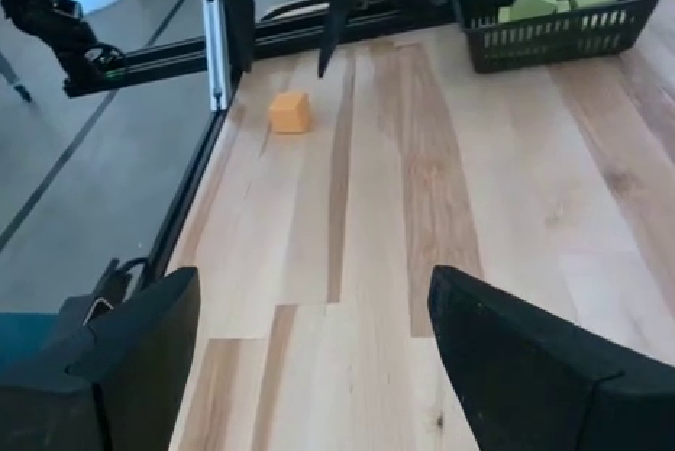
Q: Which horizontal direction in the image must a gripper holding the yellow-green block at (535,2) go to deliver it to the orange block at (290,112), left or right?
A: Left
Q: In a mirrored copy of the camera image, which side of the orange block at (290,112) would the yellow-green block at (535,2) appear on: right or left?
A: Left
